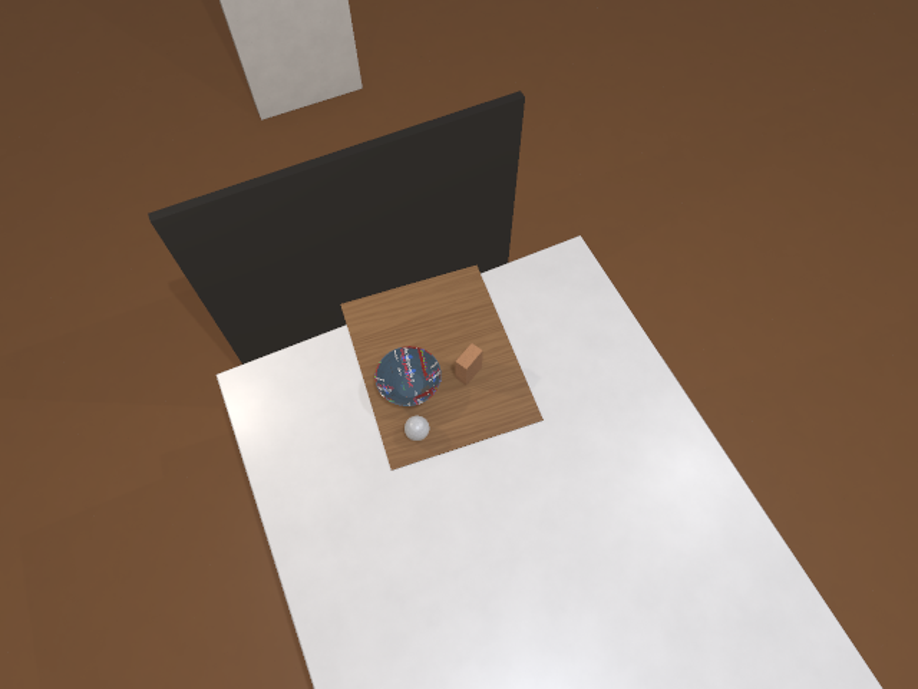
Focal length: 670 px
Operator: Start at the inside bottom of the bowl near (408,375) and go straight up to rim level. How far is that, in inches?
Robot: 1.4
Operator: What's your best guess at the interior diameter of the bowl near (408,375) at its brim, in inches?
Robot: 4.1
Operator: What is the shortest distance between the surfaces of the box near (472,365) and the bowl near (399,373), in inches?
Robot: 0.9
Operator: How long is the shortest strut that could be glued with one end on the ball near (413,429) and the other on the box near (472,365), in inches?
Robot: 3.7
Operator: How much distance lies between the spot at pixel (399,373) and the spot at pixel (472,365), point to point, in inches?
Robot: 5.2
